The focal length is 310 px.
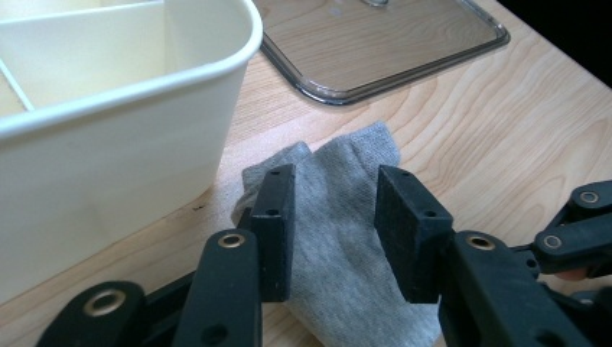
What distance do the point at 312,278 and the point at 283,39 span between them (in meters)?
0.17

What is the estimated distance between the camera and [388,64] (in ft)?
0.79

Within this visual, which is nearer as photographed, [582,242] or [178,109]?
[178,109]

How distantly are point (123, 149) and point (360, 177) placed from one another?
76 millimetres

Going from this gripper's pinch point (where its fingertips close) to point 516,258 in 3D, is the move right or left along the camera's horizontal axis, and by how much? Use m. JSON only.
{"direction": "right", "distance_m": 0.031}

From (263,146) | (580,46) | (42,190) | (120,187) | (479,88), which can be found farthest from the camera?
(580,46)

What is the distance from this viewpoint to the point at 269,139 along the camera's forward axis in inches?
6.54

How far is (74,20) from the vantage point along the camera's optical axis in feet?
0.34

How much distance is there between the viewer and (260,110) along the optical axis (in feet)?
0.57

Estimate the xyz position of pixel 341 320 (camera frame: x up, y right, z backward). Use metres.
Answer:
(-0.051, 0.012, -0.110)

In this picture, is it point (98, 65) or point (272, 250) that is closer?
point (272, 250)

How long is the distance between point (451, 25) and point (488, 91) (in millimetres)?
96

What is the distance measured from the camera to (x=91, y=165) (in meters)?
0.07

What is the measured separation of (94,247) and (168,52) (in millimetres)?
83

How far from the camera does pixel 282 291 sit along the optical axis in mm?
75

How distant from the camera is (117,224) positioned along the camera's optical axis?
0.336ft

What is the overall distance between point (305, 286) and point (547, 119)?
0.29 metres

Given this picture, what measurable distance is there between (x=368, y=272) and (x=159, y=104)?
76 mm

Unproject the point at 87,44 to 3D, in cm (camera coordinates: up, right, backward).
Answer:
(4.6, -7.8, -11.1)

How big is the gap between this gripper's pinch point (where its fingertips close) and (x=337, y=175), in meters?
0.009

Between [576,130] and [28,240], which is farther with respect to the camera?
[576,130]

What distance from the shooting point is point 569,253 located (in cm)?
11.2

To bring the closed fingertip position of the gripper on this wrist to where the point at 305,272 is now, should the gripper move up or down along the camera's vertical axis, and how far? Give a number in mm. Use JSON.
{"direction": "down", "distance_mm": 25}

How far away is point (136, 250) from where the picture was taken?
0.387ft

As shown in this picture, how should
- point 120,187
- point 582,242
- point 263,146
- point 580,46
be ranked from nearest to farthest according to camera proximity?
point 120,187 → point 582,242 → point 263,146 → point 580,46

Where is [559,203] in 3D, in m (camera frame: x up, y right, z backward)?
(-0.020, 0.176, -0.216)

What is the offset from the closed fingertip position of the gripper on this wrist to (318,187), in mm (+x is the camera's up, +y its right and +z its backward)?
(2, -5, -4)
